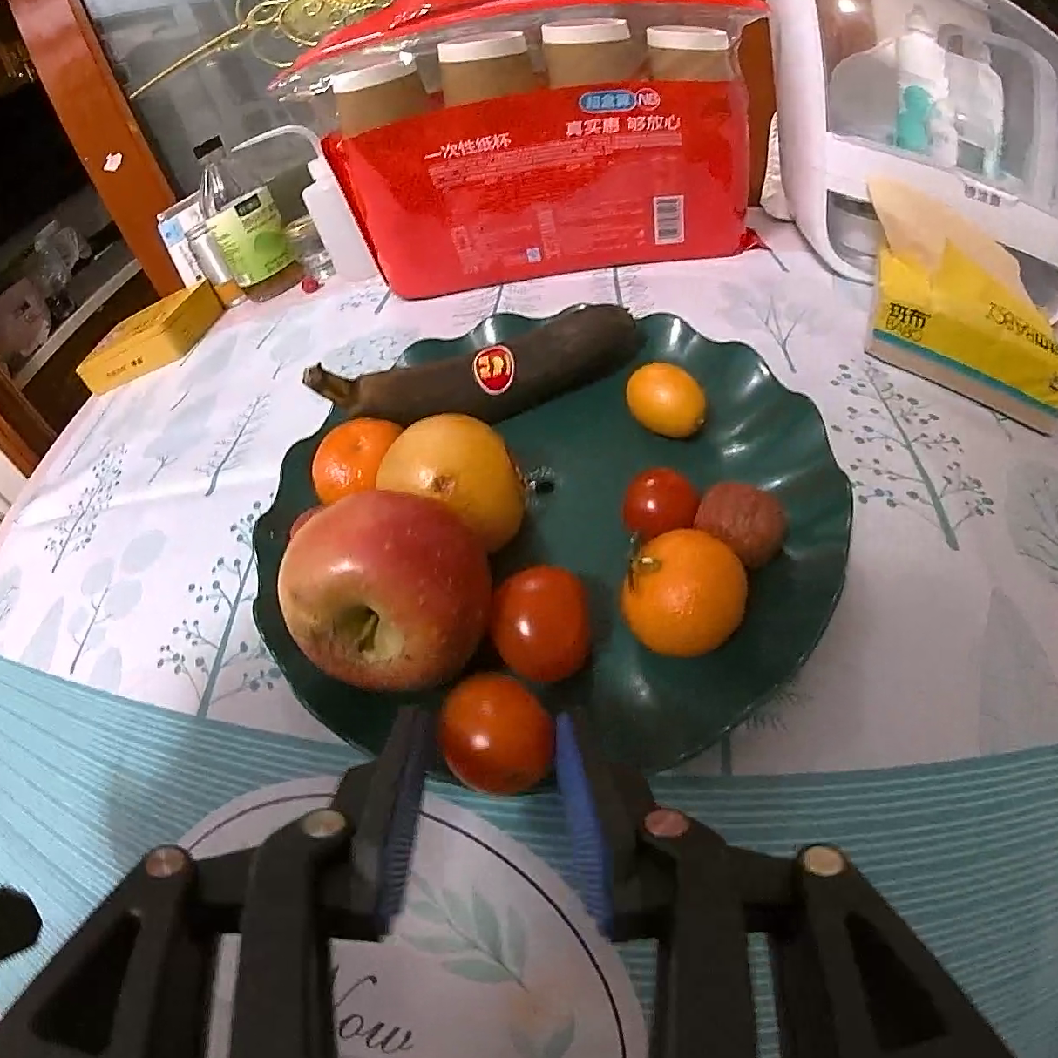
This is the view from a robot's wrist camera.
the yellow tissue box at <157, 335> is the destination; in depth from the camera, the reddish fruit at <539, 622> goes farther
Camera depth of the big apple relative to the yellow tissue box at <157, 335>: closer.
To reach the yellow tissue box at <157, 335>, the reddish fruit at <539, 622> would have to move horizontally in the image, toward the left.
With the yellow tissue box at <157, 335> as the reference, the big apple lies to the right in the picture.
